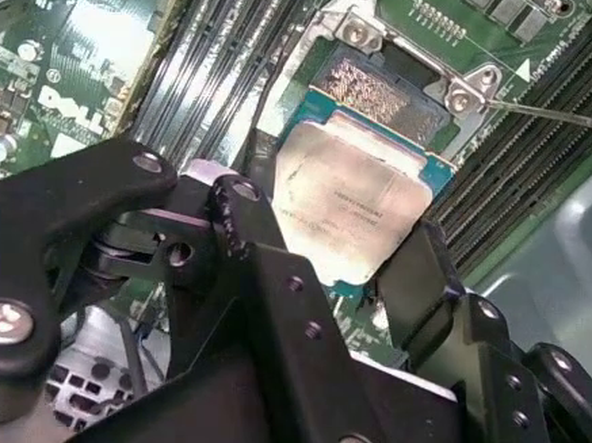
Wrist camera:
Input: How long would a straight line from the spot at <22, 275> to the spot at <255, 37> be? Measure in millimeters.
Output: ~145 mm
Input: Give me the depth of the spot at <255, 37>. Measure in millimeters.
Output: ~193 mm
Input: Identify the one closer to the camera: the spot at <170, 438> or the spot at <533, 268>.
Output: the spot at <170, 438>
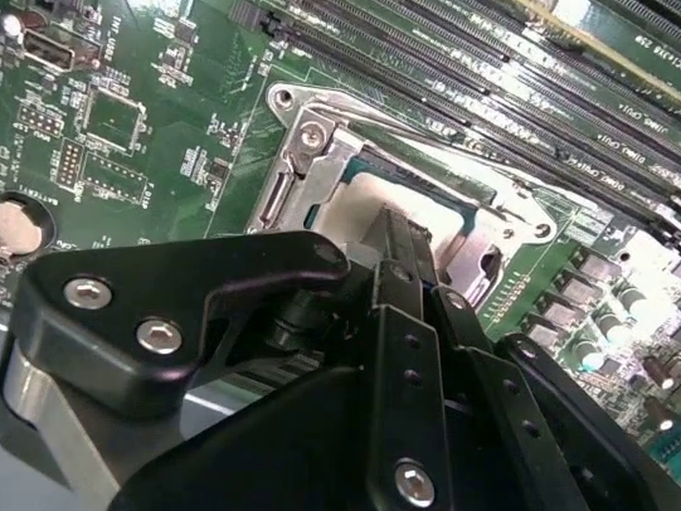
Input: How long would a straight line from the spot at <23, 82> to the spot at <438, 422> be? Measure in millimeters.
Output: ~158 mm
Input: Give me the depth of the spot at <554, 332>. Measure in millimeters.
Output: ~177 mm
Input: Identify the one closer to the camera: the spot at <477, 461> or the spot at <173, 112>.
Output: the spot at <477, 461>
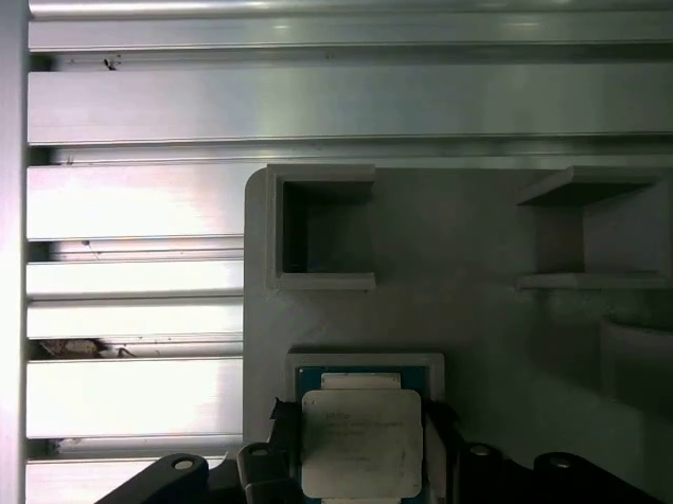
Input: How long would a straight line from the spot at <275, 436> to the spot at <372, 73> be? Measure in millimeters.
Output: ~144 mm
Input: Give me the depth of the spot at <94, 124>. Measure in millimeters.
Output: ~174 mm
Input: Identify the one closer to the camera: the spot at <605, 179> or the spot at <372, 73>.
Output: the spot at <605, 179>
